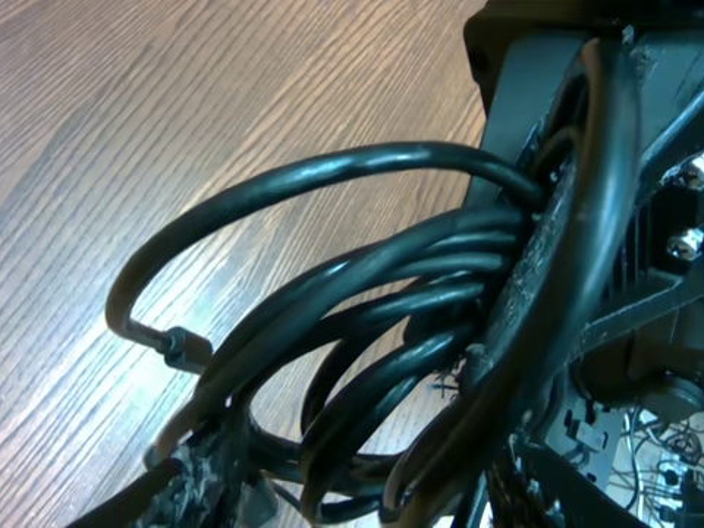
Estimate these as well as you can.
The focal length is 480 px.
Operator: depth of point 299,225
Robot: 0.429m
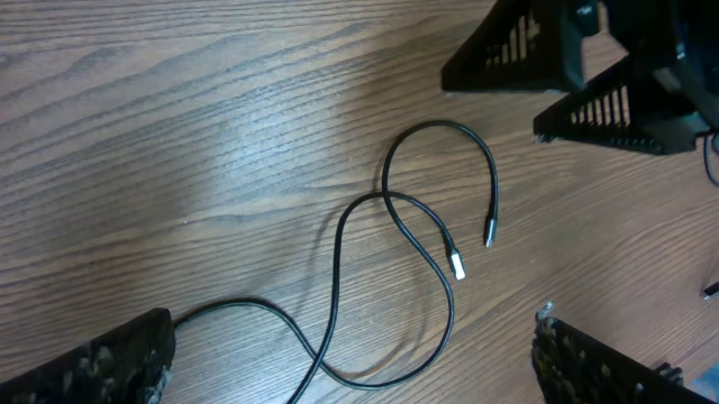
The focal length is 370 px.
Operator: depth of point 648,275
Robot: 0.480m
